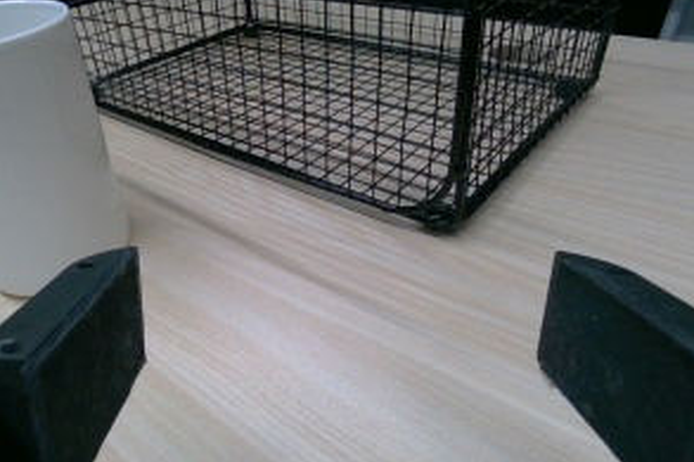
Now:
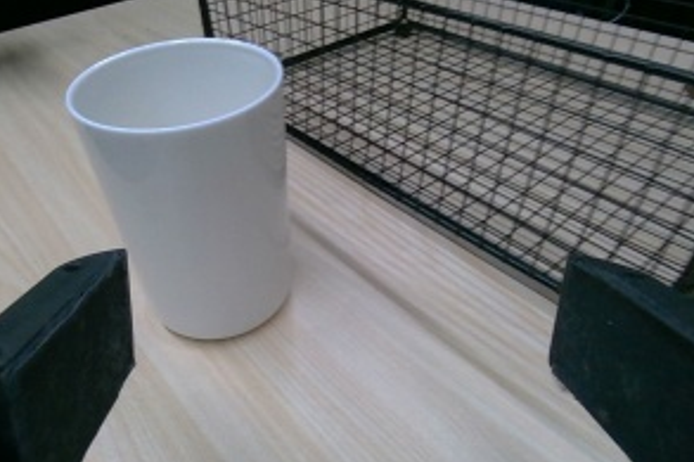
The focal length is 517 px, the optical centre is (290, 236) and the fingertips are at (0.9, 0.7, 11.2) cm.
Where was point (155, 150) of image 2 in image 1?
out of view
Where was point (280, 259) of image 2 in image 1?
[104, 203]
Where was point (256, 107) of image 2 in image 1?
[41, 34]
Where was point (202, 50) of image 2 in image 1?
out of view
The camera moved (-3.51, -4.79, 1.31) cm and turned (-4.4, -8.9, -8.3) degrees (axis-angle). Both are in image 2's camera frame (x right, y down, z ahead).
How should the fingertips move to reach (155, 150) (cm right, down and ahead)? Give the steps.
Same point in image 1: out of view, so can't triangulate
Depth ≈ 15.0 cm
Right of the camera = (x - centre x) · depth / focal length = (155 - 290) · 15.0 / 517 = -3.9 cm
Down from the camera = (y - centre y) · depth / focal length = (150 - 236) · 15.0 / 517 = -2.5 cm
From the fingertips = (right, down, depth) - fingertips = (-3.9, -2.5, 15.0) - (0.9, 0.7, 11.2) = (-4.8, -3.2, 3.8) cm
Between the fingers? no
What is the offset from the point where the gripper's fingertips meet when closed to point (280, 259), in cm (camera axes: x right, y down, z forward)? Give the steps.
Same point in image 1: (104, 203)
Lens distortion: small
Corrected for the turn = (104, 203) rotated by (4.4, 8.9, 8.3) degrees = (198, 145)
Parallax in y = 145 - 259 = -114 px
Pixels from centre = 145 - 236 = -91 px
Depth = (focal length · move down - pixels from centre · move ahead) / parallax = (517 · (-4.79) - (-91) · 1.31) / (-114) = (-2476.43 - (-119.21)) / (-114) = -2357.22 / (-114) = 20.7 cm
Right of the camera = (x - centre x) · depth / focal length = (280 - 290) · 20.7 / 517 = -0.4 cm
Down from the camera = (y - centre y) · depth / focal length = (259 - 236) · 20.7 / 517 = 0.9 cm
From the fingertips = (right, down, depth) - fingertips = (-0.4, 0.9, 20.7) - (0.9, 0.7, 11.2) = (-1.3, 0.2, 9.5) cm
Between the fingers? no
